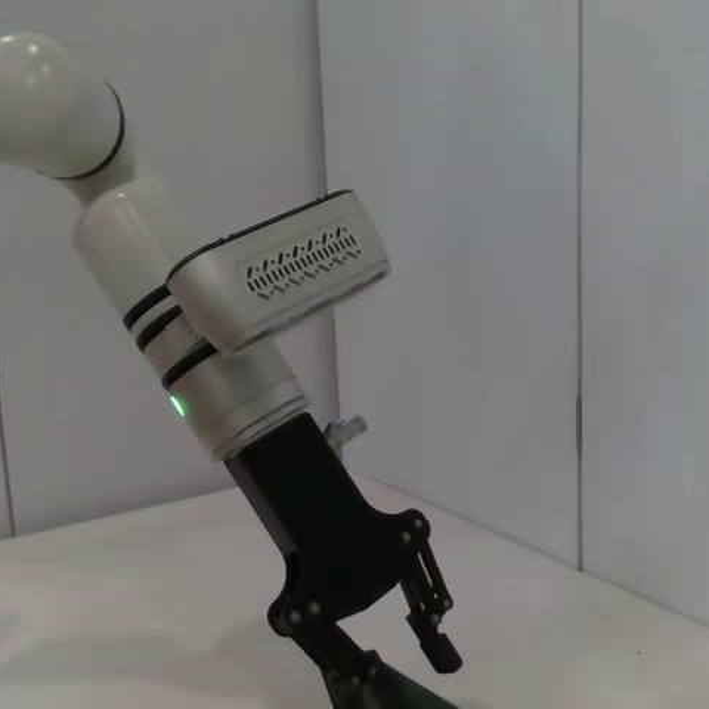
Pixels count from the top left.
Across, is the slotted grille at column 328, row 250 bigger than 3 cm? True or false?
False.
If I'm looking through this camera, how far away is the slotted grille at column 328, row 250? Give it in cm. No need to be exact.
43
